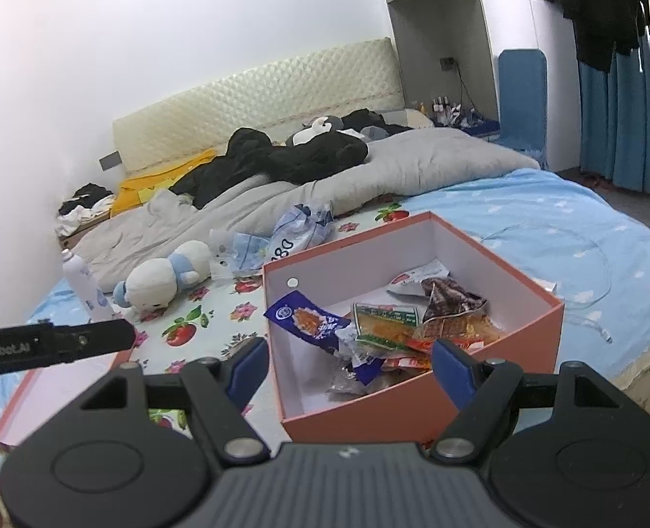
3D dist the surface at (493,241) to the surface at (376,95):
1696 millimetres
spatial distance the surface at (588,89) to the surface at (557,319):
2335 millimetres
the surface at (588,89) camera range:
1677 millimetres
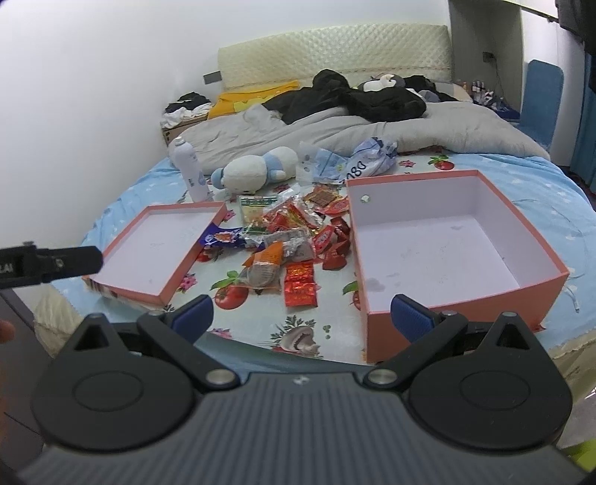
3D dist the surface at (364,346) to the surface at (343,16):
2217 millimetres
spatial distance the surface at (476,255) to the surface at (221,120):
1473 millimetres
the surface at (149,200) camera range:
947 millimetres
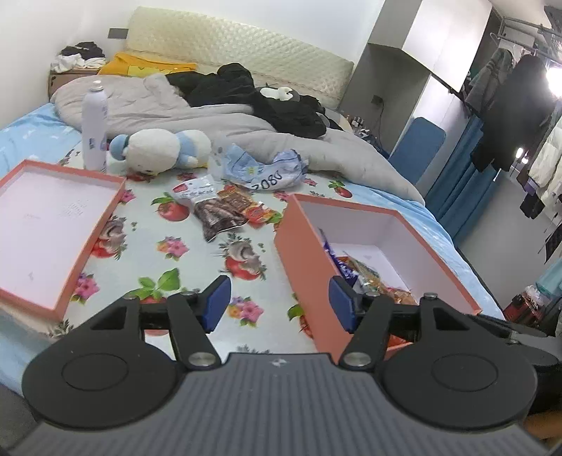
3D dist the surface at (109,371) to the surface at (208,369):
26 millimetres
spatial distance the surface at (324,248) to the surface at (278,144):
546 millimetres
the surface at (278,144) camera range:
842 millimetres
